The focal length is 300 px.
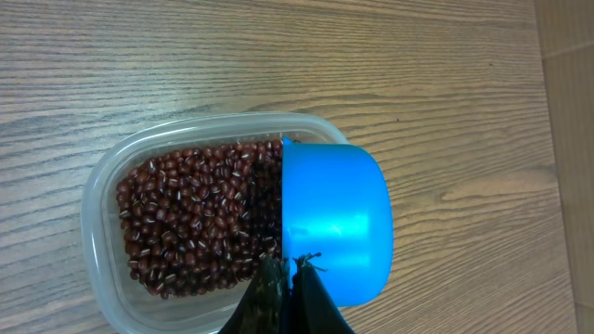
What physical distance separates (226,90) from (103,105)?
3.43 inches

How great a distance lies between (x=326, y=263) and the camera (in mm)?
115

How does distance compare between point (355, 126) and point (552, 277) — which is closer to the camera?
point (355, 126)

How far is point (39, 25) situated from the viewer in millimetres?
191

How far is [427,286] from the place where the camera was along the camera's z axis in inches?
12.90

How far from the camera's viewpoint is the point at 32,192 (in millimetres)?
186

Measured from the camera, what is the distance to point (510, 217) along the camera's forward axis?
1.303 ft

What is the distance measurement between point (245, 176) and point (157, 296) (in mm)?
90

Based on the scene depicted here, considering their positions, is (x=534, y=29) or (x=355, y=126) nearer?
(x=355, y=126)

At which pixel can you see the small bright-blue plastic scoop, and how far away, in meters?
[334,222], 0.116 meters

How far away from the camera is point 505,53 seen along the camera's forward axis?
408 mm

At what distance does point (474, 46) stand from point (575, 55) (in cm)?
16.7

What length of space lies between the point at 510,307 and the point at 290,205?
430 mm

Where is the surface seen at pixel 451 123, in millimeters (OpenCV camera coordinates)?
(186, -50, 355)

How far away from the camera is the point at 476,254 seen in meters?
0.365

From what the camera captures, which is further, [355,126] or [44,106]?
[355,126]

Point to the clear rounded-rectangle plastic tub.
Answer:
[98, 199]

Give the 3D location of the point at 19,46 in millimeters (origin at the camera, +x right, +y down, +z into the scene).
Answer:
(-171, -74, 187)

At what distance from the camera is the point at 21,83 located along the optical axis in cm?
18.6
